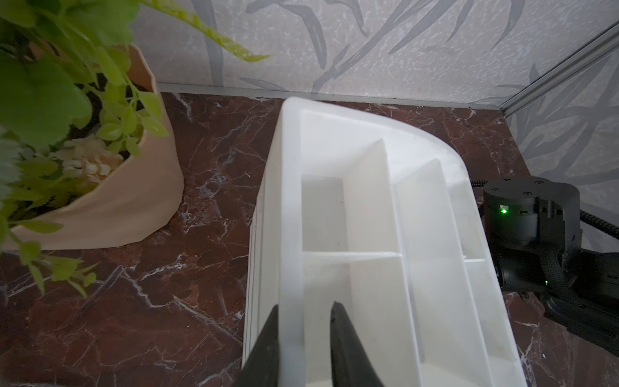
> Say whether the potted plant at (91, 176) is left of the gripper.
yes
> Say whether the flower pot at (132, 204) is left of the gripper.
yes
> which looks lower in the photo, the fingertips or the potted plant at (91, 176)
In the photo, the fingertips appear lower than the potted plant at (91, 176).
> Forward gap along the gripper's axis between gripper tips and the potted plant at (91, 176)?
Looks like 8.6 cm.
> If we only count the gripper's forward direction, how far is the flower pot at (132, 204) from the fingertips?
Looks like 11.2 cm.
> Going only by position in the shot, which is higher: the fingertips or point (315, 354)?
The fingertips are higher in the shot.
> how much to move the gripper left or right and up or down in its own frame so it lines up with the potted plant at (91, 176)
It's 16.0 cm left and 2.6 cm up in the gripper's frame.
